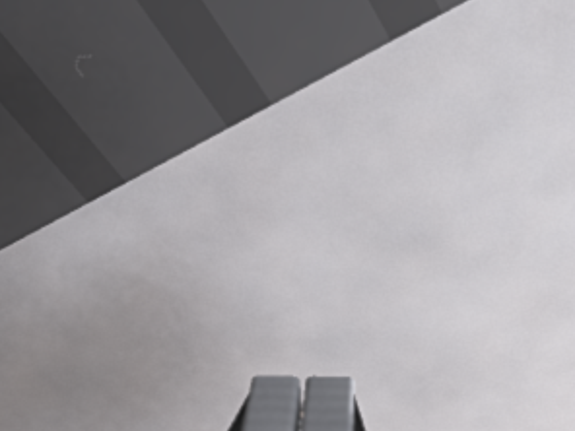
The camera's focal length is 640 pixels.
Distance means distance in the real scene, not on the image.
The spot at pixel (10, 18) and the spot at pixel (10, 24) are 0.2 centimeters apart.
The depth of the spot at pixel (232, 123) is 20.0 centimeters.
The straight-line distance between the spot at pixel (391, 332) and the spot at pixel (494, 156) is 8.0 centimeters.
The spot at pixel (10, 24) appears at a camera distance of 19.2 centimeters.
